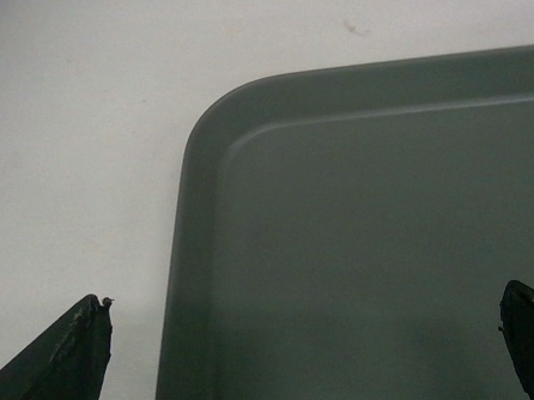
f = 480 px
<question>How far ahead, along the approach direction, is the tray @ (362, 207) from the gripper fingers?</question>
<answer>Estimated 6.1 centimetres.</answer>
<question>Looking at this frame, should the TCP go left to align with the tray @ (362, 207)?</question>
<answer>no</answer>
